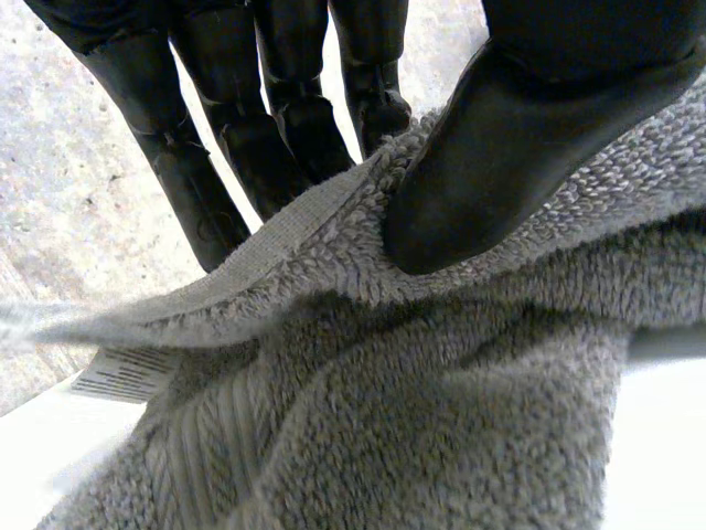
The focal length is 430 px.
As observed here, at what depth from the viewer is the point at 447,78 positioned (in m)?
1.02

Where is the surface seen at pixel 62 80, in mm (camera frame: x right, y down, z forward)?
(-308, -199, 453)

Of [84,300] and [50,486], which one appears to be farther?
[84,300]

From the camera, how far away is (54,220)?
43.3 cm

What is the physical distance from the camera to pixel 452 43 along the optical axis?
1.04m

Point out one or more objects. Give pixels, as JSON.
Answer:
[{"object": "towel", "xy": [441, 409]}]

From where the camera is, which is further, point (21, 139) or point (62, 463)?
point (21, 139)

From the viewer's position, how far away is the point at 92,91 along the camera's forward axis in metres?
0.47

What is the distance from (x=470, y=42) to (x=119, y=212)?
3.253ft

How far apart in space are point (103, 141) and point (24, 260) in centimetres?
15.1

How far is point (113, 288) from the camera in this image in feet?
1.52

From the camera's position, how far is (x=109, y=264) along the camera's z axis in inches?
18.35

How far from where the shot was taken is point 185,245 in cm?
53.0

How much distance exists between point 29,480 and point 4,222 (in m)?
0.26

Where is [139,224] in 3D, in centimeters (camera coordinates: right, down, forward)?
(-24.5, -5.0, 49.3)

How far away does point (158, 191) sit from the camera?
1.683 ft

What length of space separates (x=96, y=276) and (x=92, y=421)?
19.2cm
